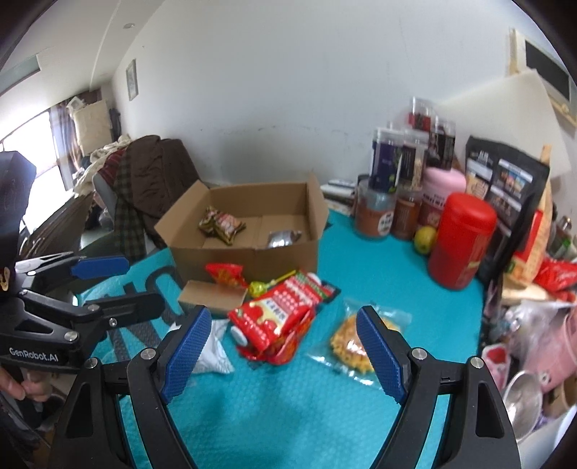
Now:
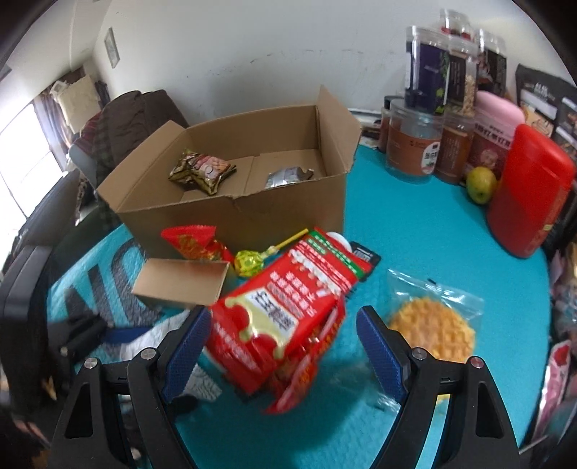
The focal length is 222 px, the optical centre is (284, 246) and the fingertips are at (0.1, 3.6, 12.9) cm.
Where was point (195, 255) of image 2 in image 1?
[226, 281]
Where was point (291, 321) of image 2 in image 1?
[284, 315]
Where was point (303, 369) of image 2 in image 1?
[291, 339]
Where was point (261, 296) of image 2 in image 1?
[269, 302]
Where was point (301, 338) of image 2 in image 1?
[290, 324]
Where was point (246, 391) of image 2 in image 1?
[260, 349]
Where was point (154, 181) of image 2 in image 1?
[189, 227]
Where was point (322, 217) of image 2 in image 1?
[304, 264]
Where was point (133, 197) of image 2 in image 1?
[178, 238]
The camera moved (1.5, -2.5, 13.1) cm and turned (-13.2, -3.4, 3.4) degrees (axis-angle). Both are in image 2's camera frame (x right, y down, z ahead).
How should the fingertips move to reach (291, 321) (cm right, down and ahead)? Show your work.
Same point in image 1: (284, 315)
Lens distortion: small
Corrected for the turn = (284, 315) rotated by (13.2, 3.4, -3.4) degrees = (299, 261)
Shift in y = 261 - 321 = -60 px
Pixels from centre = 261 - 246 = 15 px
Depth = (focal length · move down - pixels from centre · move ahead) / shift = (222 · (-2.5) - 15 · 13.1) / (-60) = (-555 - 196.5) / (-60) = -751.5 / (-60) = 12.5 cm
Right of the camera ≈ 0.4 cm
Down from the camera ≈ 4.5 cm
Offset = (right, down, depth) - fingertips = (0.4, 4.5, 12.5) - (0.1, 3.6, 12.9) = (0.3, 0.9, -0.4) cm
Between the fingers? yes
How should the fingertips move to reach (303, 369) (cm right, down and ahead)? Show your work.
Same point in image 1: (291, 339)
Lens distortion: large, but it has little effect on this depth
Corrected for the turn = (291, 339) rotated by (13.2, 3.4, -3.4) degrees = (307, 283)
Shift in y = 283 - 369 = -86 px
Pixels from centre = 283 - 246 = 37 px
Depth = (focal length · move down - pixels from centre · move ahead) / shift = (222 · (-2.5) - 37 · 13.1) / (-86) = (-555 - 484.7) / (-86) = -1039.7 / (-86) = 12.1 cm
Right of the camera ≈ 1.2 cm
Down from the camera ≈ 7.6 cm
Offset = (right, down, depth) - fingertips = (1.2, 7.6, 12.1) - (0.1, 3.6, 12.9) = (1.1, 4.0, -0.8) cm
Between the fingers? no
